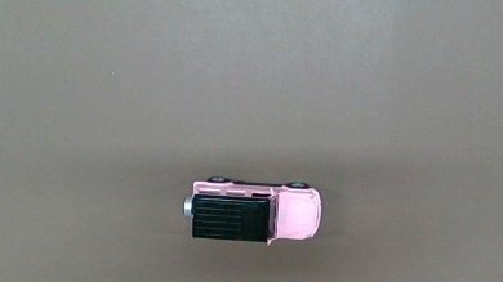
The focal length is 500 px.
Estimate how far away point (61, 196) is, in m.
0.52
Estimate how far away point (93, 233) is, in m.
0.52
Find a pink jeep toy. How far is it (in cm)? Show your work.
Location: (228, 209)
Opposite edges: (184, 205), (320, 216)
Span in pixels = sqrt((320 - 184)^2 + (216 - 205)^2) = 136 px
Real span: about 12.9 cm
Depth = focal length * real span / span in pixels = 500 * 12.9 / 136 = 47.4 cm
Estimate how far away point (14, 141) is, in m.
0.51
